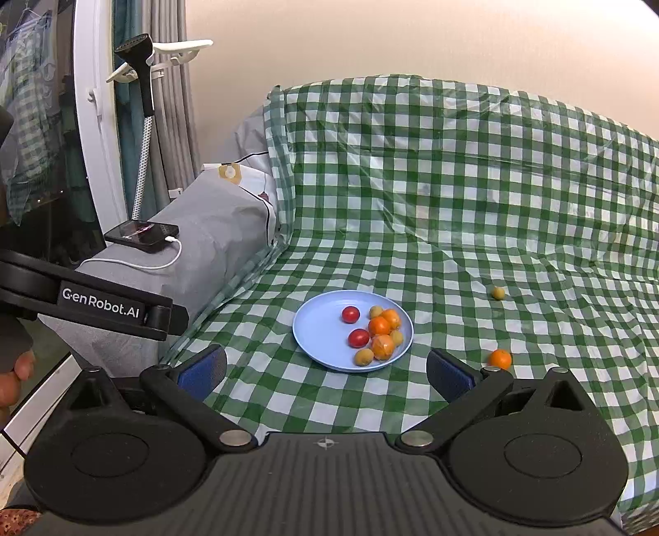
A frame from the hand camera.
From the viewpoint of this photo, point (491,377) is 3 in away.
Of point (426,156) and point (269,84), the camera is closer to point (426,156).
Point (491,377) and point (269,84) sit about 42 in from each other.
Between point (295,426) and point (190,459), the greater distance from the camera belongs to point (295,426).
